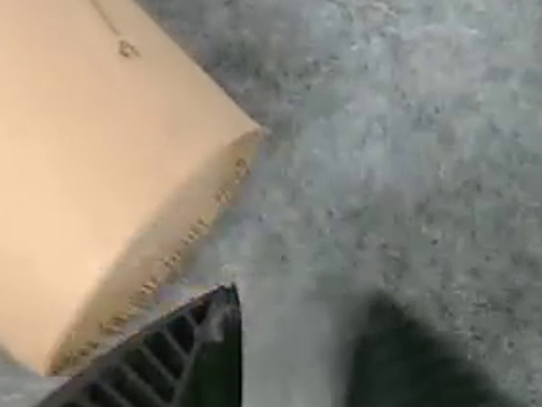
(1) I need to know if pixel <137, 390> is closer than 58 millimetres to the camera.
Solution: No.
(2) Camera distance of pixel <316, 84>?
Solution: 174 millimetres.
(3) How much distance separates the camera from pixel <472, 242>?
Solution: 163 millimetres.
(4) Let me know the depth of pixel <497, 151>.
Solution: 167 millimetres.
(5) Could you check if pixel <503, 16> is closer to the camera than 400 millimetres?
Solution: Yes.
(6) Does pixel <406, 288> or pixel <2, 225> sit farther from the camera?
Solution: Pixel <406, 288>.
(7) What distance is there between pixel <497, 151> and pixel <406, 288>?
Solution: 33 millimetres.
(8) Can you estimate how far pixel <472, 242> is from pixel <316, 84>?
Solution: 45 millimetres.
